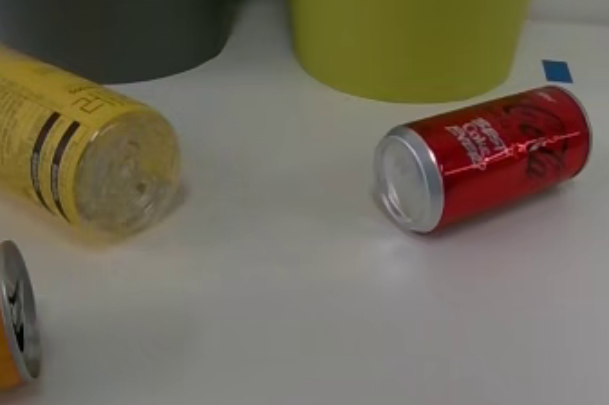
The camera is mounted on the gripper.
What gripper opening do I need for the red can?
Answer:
I'd say 5.1 cm.
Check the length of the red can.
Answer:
That's around 11.6 cm.
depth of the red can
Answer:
33.3 cm from the camera.
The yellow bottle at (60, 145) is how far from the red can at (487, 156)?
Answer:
The distance is about 18.7 cm.
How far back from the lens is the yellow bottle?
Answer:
The depth is 29.5 cm.
